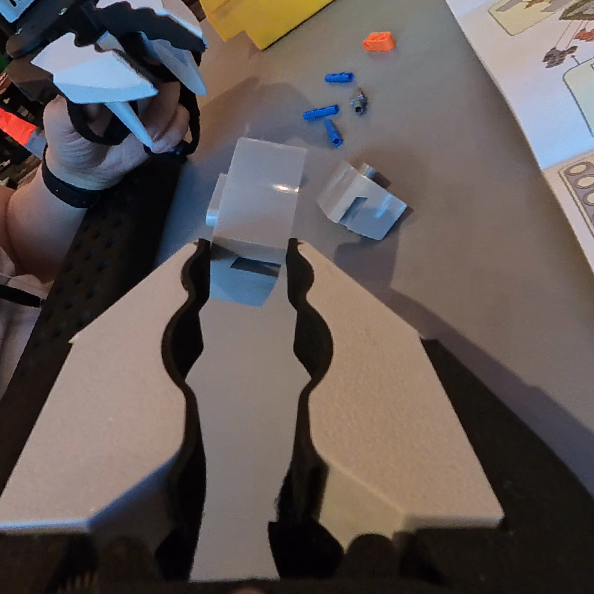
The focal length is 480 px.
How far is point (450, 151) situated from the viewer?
8.56 inches

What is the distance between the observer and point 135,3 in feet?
0.696

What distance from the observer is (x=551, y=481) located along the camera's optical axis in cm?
7.3

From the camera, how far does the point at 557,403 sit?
140 mm

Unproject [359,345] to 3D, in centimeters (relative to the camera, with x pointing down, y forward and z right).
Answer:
(0.9, 9.5, 1.1)

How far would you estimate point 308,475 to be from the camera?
0.077 metres

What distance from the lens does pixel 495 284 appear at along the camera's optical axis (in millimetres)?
170

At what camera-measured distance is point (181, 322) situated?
3.90 inches

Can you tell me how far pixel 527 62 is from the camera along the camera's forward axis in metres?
0.195

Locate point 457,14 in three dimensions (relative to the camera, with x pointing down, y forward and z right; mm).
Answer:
(-157, 272, 87)

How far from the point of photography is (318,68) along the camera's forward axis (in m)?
0.337

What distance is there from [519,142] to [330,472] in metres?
0.175

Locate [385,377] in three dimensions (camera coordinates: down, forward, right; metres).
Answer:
(0.014, 0.088, 0.015)

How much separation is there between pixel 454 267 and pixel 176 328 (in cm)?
12.0
